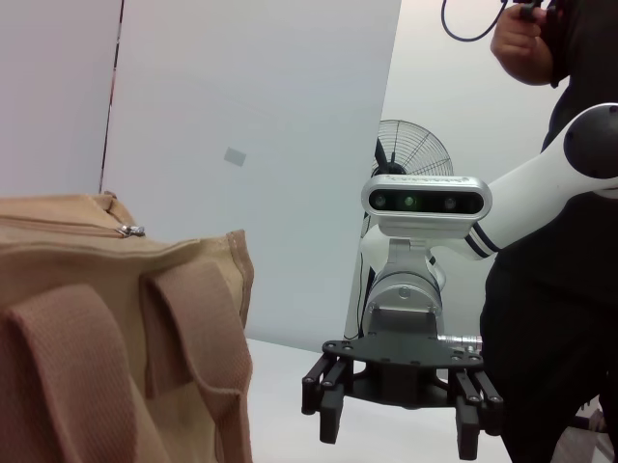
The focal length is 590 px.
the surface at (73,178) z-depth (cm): 82
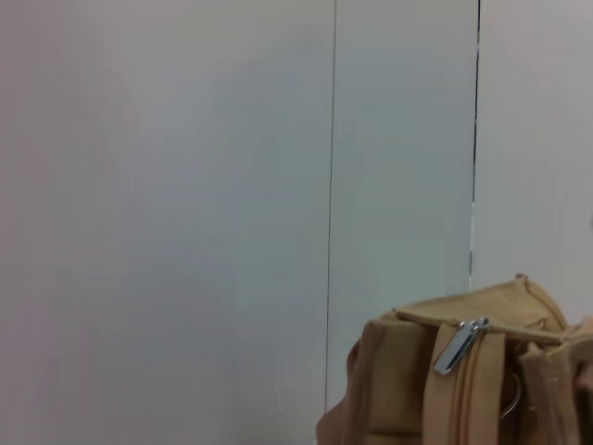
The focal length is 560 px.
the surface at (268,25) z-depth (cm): 57
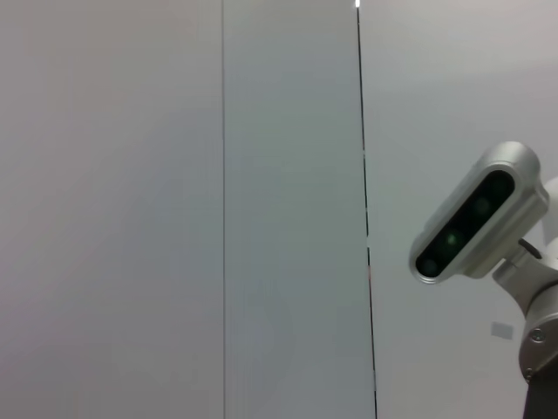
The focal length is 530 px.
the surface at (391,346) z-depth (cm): 86
